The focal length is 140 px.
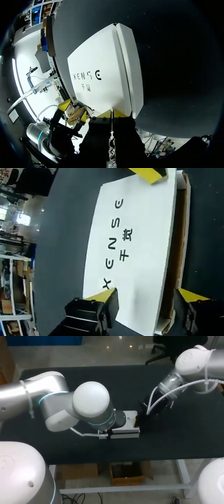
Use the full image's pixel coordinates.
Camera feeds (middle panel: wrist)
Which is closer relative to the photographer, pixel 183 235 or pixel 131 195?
pixel 183 235

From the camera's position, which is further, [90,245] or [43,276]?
[43,276]

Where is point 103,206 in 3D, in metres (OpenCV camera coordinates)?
(-0.015, -0.070, 0.210)

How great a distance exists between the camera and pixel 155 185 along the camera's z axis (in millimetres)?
146

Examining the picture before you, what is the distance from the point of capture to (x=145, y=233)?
14.7 cm

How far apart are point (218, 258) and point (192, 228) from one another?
53 mm

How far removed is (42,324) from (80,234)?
1.602ft

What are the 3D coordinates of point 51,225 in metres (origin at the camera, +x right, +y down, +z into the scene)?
(-0.228, -0.091, 0.468)

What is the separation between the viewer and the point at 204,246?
5.68 inches

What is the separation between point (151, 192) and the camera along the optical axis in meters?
0.15

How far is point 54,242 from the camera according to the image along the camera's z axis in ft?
1.40

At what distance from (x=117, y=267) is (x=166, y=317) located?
0.09 m

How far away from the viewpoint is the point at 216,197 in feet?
0.44

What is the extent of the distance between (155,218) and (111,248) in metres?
0.07

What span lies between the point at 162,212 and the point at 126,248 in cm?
6.0

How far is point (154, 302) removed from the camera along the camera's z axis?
13.3 cm

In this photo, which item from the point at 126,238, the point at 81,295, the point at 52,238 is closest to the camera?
the point at 126,238

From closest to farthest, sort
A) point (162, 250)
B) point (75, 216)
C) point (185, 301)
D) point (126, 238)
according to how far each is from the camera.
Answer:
point (185, 301), point (162, 250), point (126, 238), point (75, 216)

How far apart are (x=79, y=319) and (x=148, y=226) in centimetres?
11.6

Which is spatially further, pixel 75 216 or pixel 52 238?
pixel 52 238

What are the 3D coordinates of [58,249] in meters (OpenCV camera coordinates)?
(-0.164, -0.005, 0.400)

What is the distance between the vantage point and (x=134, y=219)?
16.1cm

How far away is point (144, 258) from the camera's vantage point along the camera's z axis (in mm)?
144
